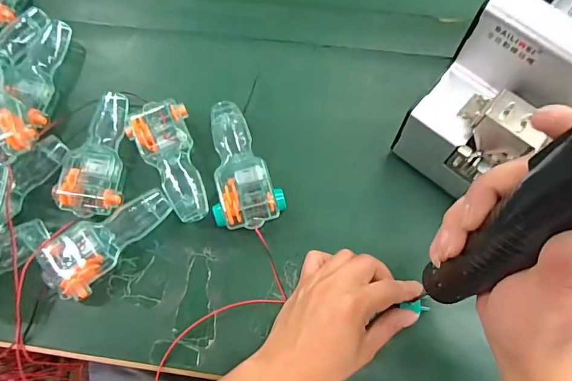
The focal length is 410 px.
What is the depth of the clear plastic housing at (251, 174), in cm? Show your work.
Edges: (231, 102), (235, 229)
Actual span ≈ 12.2 cm
Span in the image = √((235 - 231)² + (229 - 102)²) = 127 px
Depth = focal length · actual span / span in the image = 410 · 12.2 / 127 = 39.4 cm
